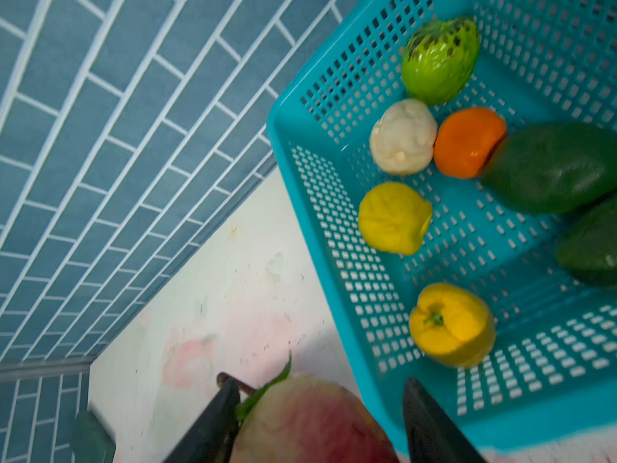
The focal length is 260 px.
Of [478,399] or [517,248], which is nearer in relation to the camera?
[478,399]

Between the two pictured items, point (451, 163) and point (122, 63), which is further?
point (122, 63)

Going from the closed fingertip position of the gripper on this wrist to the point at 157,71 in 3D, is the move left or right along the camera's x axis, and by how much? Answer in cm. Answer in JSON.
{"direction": "left", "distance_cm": 18.5}

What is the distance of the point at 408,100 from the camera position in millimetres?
268

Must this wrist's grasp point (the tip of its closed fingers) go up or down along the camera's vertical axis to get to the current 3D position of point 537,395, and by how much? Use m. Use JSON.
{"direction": "down", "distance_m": 0.027}

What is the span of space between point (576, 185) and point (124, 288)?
765mm

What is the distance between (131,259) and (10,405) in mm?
494

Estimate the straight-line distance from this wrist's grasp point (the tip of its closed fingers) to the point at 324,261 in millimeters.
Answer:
137

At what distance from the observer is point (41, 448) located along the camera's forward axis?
0.634 metres

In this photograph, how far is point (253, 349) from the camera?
1.279 ft

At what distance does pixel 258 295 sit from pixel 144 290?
1.294ft

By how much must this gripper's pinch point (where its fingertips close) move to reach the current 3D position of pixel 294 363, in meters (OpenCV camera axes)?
(-0.021, 0.111, 0.249)

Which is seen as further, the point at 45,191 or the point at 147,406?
the point at 147,406

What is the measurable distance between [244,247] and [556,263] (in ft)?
1.335

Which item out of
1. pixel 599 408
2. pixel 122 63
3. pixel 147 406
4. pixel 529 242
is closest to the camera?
pixel 599 408

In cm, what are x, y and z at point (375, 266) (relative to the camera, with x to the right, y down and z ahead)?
(7.1, 3.6, 27.2)

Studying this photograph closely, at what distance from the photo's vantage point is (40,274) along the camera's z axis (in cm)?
49.4

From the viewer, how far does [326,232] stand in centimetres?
25.6

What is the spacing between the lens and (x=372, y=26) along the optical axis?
288mm

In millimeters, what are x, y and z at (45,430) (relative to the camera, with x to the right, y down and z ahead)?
(-651, 460, 653)

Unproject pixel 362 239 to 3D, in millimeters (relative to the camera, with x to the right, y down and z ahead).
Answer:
(62, 10, 291)

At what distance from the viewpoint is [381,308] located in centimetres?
23.6

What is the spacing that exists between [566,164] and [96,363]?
1010mm

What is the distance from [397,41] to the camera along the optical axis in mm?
302

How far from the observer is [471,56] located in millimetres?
251

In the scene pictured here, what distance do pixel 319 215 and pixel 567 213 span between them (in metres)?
0.207

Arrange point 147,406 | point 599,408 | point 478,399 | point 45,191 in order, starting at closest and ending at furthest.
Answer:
point 599,408, point 478,399, point 45,191, point 147,406
